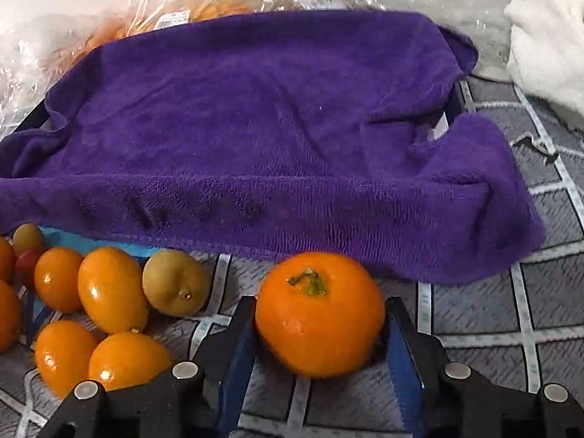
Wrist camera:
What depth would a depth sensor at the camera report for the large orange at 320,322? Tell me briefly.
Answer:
Depth: 9.1 cm.
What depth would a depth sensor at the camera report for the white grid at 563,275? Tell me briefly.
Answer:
Depth: 12.1 cm.
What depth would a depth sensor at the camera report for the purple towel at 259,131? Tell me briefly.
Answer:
Depth: 19.2 cm.
